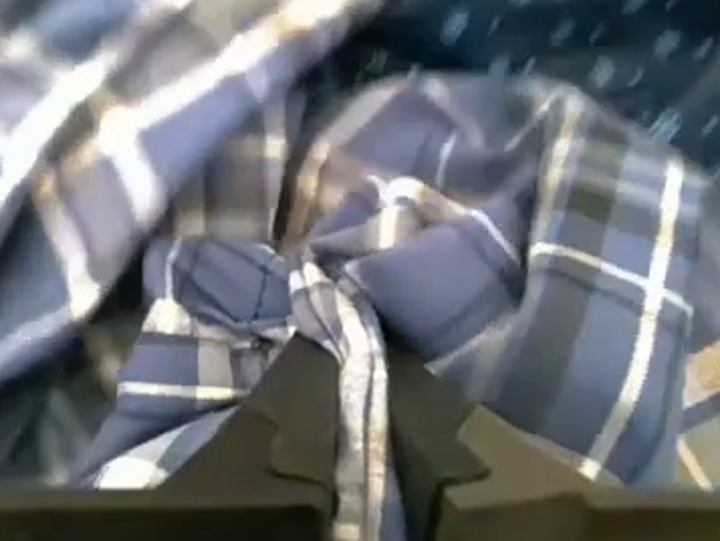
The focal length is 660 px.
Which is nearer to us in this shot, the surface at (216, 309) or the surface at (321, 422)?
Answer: the surface at (321, 422)
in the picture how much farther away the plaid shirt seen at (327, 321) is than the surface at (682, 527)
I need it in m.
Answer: 0.057 m
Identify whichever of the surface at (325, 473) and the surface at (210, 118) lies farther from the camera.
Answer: the surface at (210, 118)
